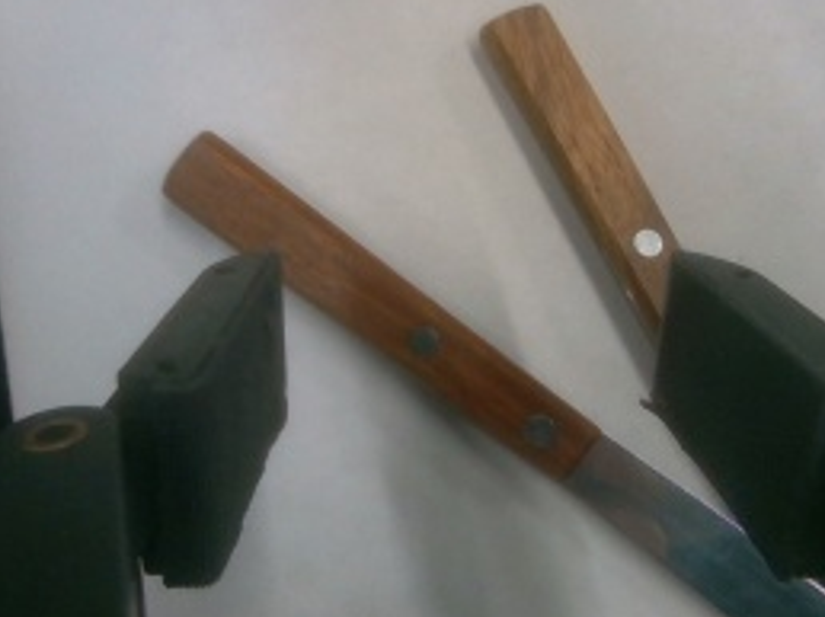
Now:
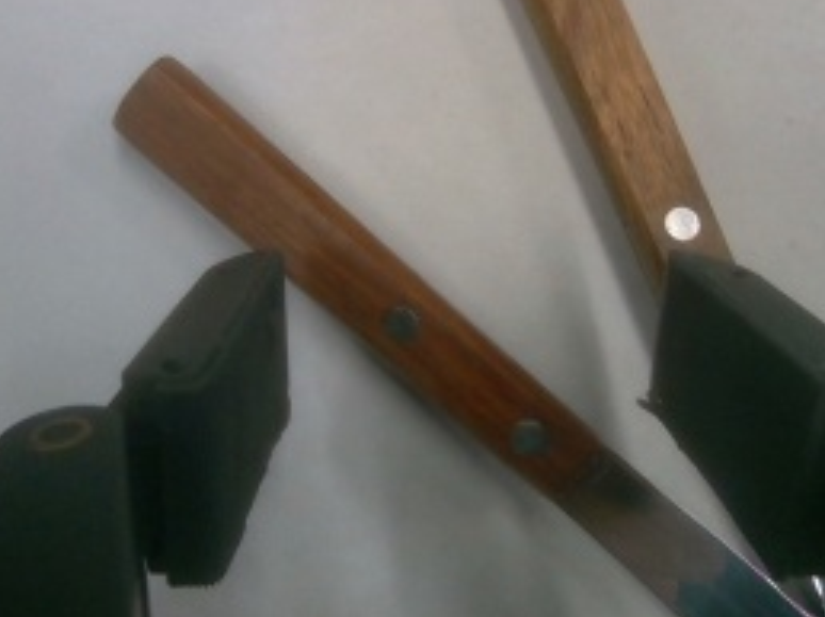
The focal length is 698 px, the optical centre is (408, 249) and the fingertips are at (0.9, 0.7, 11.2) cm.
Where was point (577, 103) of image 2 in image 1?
[551, 152]
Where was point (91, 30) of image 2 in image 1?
[136, 113]
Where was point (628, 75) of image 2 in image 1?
[591, 125]
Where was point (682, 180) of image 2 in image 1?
[644, 208]
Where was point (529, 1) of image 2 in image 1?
[504, 72]
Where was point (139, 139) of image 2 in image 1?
[185, 201]
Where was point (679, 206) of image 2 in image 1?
[644, 228]
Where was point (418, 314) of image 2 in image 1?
[437, 332]
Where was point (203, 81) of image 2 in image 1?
[238, 150]
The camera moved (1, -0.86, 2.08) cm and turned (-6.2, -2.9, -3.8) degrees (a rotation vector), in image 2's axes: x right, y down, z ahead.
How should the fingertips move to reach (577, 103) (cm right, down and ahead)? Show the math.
In image 1: (551, 152)
Lens distortion: small
With the camera's turn undone = (551, 152) rotated by (6.2, 2.9, 3.8) degrees = (601, 83)
Shift in x = 601 − 577 = 24 px
Pixels from centre = 601 − 408 = 193 px
Depth = (focal length × move right − pixels from centre × move ahead) ÷ shift = (698 × 1 − 193 × 2.08) ÷ 24 = (698 − 401.44) ÷ 24 = 296.56 ÷ 24 = 12.4 cm
Right of the camera = (x − centre x) × depth ÷ focal length = (577 − 408) × 12.4 ÷ 698 = 3.0 cm
Down from the camera = (y − centre y) × depth ÷ focal length = (103 − 249) × 12.4 ÷ 698 = -2.6 cm
Offset = (right, down, depth) − fingertips = (3.0, -2.6, 12.4) − (0.9, 0.7, 11.2) = (2.1, -3.3, 1.2) cm
If I closed now, would that point be between the fingertips? no
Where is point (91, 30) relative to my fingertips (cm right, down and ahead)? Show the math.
In image 1: (136, 113)
Lens distortion: small
With the camera's turn undone = (136, 113) rotated by (6.2, 2.9, 3.8) degrees = (181, 19)
Shift in x = 181 − 91 = 90 px
Pixels from centre = 181 − 408 = -227 px
Depth = (focal length × move right − pixels from centre × move ahead) ÷ shift = (698 × 1 − (-227) × 2.08) ÷ 90 = (698 − (-472.16)) ÷ 90 = 1170.16 ÷ 90 = 13.0 cm
Right of the camera = (x − centre x) × depth ÷ focal length = (91 − 408) × 13.0 ÷ 698 = -5.9 cm
Down from the camera = (y − centre y) × depth ÷ focal length = (30 − 249) × 13.0 ÷ 698 = -4.1 cm
Offset = (right, down, depth) − fingertips = (-5.9, -4.1, 13.0) − (0.9, 0.7, 11.2) = (-6.8, -4.8, 1.8) cm
If I closed now, would that point be between the fingertips? no
